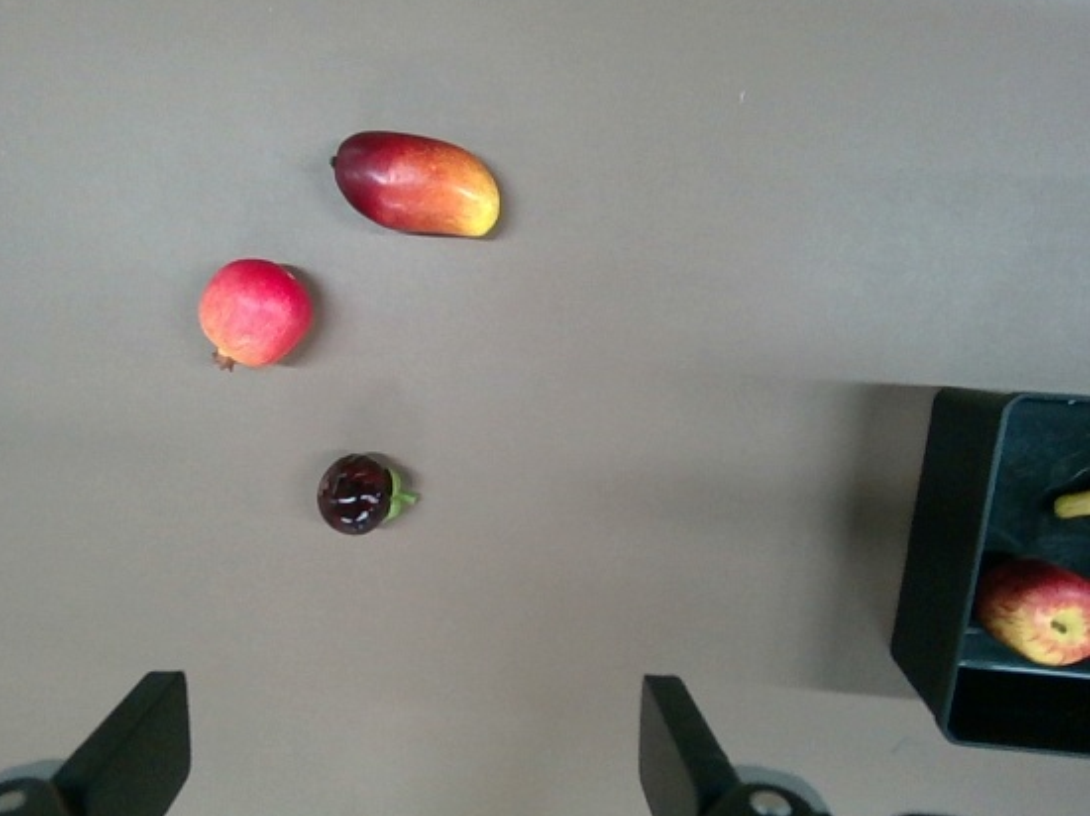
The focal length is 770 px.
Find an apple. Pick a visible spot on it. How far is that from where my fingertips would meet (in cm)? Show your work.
Where the fingertips would meet: pixel (414, 716), depth ≈ 16.4 cm
Apple: pixel (1031, 601), depth ≈ 53.2 cm
Ahead = object depth - fingertip depth = 53.2 - 16.4 = 36.8 cm
Right of the fingertips ≈ 40.8 cm
Down from the fingertips ≈ 6.0 cm
Distance = sqrt(ahead^2 + right^2 + down^2) = sqrt(36.8^2 + 40.8^2 + 6.0^2) = 55.3 cm
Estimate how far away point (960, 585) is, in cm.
50.4
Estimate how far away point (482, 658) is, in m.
0.648
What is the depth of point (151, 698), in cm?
13.6
